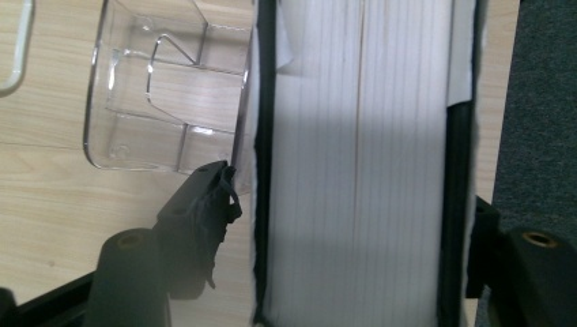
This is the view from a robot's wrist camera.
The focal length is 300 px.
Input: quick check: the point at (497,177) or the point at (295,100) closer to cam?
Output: point at (295,100)
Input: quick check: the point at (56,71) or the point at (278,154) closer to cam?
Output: point at (278,154)
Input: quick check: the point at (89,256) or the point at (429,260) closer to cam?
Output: point at (429,260)
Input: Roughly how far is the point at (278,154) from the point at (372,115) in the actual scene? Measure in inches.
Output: 0.9
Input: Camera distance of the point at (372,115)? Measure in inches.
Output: 2.5
